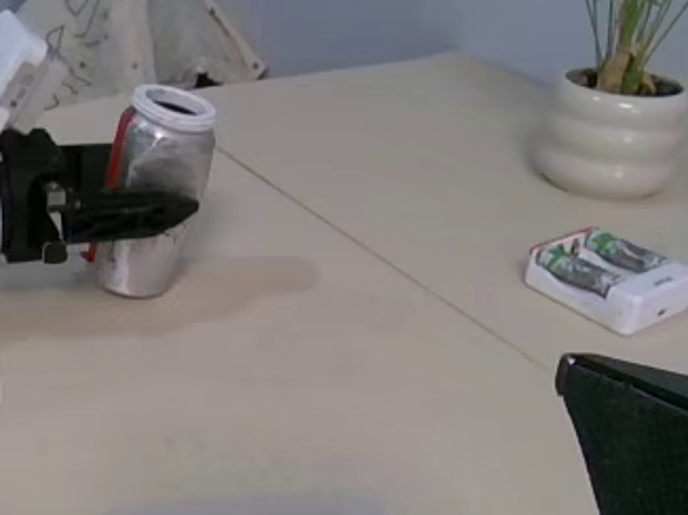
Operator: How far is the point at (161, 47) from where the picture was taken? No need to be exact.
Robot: The point at (161, 47) lies at roughly 55 inches from the camera.
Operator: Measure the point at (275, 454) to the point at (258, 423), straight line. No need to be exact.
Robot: The point at (275, 454) and the point at (258, 423) sit about 1 inch from each other.
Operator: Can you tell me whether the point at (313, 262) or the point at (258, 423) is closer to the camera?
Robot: Comparing the point at (313, 262) and the point at (258, 423), the smaller distance from the camera belongs to the point at (258, 423).
